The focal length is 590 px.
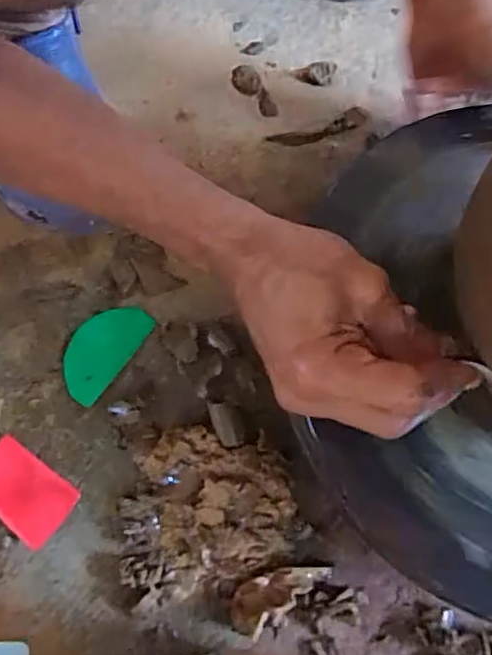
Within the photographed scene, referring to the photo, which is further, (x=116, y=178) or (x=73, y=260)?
(x=73, y=260)

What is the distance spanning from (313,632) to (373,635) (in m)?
0.043

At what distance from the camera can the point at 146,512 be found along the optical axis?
43.0 cm

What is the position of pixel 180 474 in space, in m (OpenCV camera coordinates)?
(-0.048, 0.102, 0.426)

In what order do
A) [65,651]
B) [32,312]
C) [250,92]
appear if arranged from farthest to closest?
[250,92], [32,312], [65,651]

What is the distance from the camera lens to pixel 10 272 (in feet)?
1.487

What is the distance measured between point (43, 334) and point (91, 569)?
174 millimetres

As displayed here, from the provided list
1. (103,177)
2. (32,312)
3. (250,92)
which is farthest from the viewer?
(250,92)

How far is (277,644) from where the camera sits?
0.430m

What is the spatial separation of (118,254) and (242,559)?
0.244 metres

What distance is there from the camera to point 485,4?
1.196 ft

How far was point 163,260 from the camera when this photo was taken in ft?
1.526

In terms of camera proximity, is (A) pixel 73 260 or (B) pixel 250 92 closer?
(A) pixel 73 260

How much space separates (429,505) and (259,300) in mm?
171

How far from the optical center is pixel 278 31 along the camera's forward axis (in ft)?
1.753

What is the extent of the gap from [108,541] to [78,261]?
0.211 m

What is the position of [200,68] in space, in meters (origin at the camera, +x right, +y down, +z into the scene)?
(-0.042, -0.235, 0.513)

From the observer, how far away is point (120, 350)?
0.455 metres

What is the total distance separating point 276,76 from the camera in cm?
52.3

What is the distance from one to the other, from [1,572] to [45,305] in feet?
0.630

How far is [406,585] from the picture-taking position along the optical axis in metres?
0.448

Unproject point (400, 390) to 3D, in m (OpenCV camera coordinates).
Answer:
(0.068, 0.027, 0.279)
